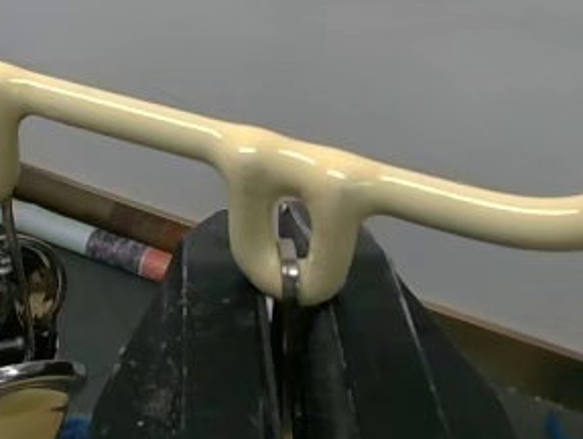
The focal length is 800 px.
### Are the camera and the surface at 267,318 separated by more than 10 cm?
Nope

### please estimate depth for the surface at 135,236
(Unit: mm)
About 1197 mm

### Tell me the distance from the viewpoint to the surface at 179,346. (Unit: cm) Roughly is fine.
About 7 cm

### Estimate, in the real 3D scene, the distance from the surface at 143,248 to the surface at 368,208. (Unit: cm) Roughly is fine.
About 111 cm

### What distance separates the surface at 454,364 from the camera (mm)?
About 73 mm

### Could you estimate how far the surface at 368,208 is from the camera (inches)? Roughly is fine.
About 3 in

